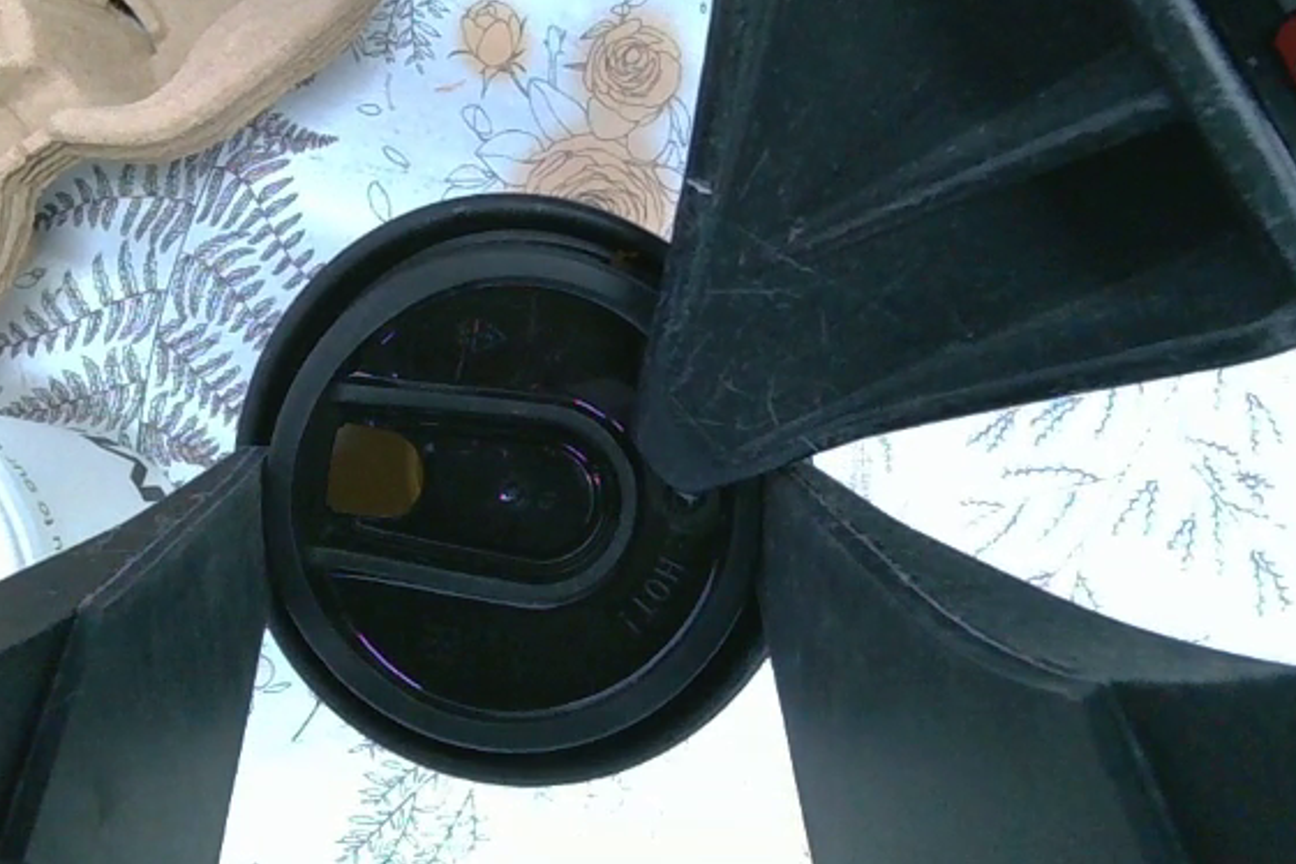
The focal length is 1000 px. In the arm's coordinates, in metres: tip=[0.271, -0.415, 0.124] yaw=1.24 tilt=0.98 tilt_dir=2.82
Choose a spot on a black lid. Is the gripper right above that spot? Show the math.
Black lid: at (500, 574)
Going straight down, the gripper lands at: (521, 454)
Error right in the picture ≈ -0.003 m
Error up in the picture ≈ -0.017 m
Picture right, in the arm's axes = (cos(yaw), sin(yaw)) = (cos(1.24), sin(1.24)) = (0.325, 0.946)
Picture up, in the arm's axes = (-sin(yaw), cos(yaw)) = (-0.946, 0.325)
Move = error right · picture right + error up · picture up = -0.003 · (0.325, 0.946) + (-0.017) · (-0.946, 0.325) = (0.015, -0.008) m
Target = tip + move = (0.271, -0.415) + (0.015, -0.008) = (0.286, -0.423) m
Distance to move = √(0.015² + (-0.008)²) = 0.017 m
Lined up (within 0.02 m)? 0.017 < 0.02, so yes
